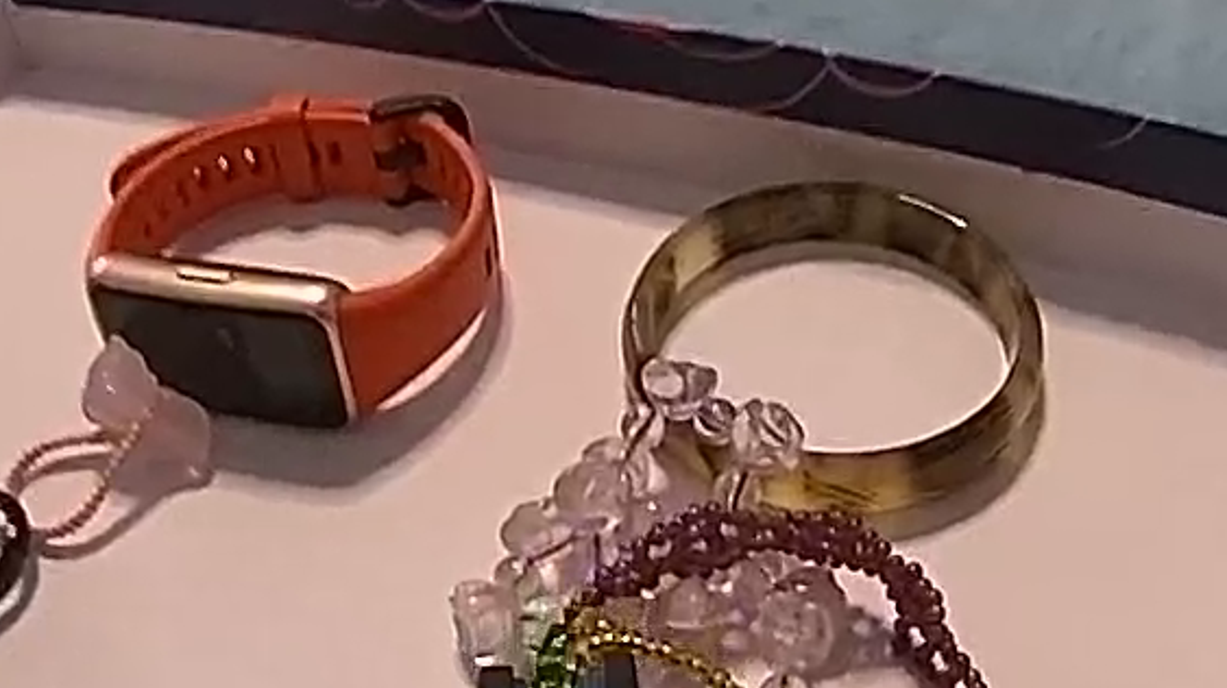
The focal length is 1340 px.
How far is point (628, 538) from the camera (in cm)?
16.4
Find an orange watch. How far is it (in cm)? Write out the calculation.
Location: (249, 338)
Edge pixels: (87, 268), (497, 260)
Span in pixels = √((497 - 87)² + (268 - 260)²) = 410 px
Actual span ≈ 6.2 cm
Depth = focal length · actual span / span in pixels = 1340 · 6.2 / 410 = 20.3 cm
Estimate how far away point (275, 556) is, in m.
0.185
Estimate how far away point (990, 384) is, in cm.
19.1
